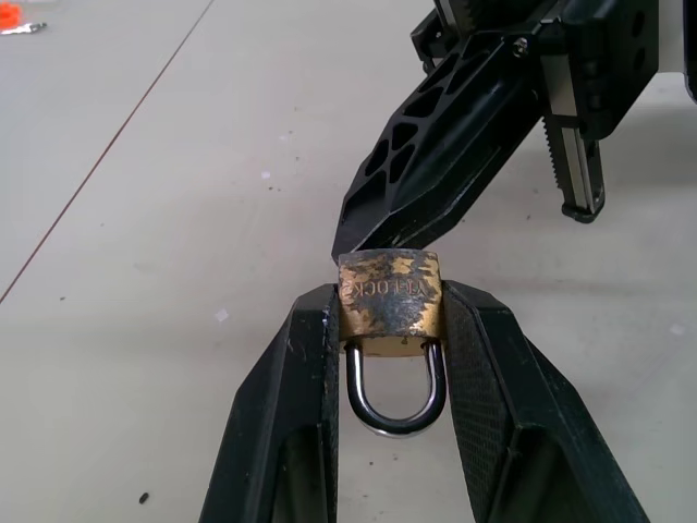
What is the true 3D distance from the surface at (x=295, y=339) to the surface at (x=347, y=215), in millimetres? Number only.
52
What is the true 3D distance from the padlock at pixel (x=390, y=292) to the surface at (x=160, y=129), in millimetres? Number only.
225
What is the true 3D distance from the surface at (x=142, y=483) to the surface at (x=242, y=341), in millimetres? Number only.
57
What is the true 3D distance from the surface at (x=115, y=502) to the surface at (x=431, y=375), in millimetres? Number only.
112
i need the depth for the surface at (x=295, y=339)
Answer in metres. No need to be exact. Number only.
0.07
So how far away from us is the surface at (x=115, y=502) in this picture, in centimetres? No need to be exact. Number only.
13
